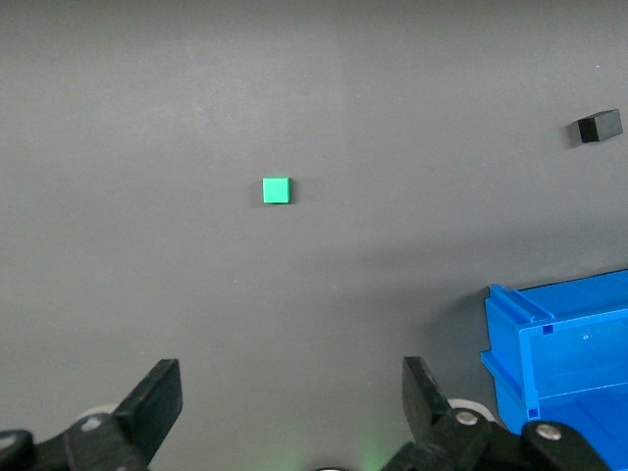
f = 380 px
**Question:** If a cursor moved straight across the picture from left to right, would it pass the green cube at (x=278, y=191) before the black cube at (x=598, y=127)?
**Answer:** yes

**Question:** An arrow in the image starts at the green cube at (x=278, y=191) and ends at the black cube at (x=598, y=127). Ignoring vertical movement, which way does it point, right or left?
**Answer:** right

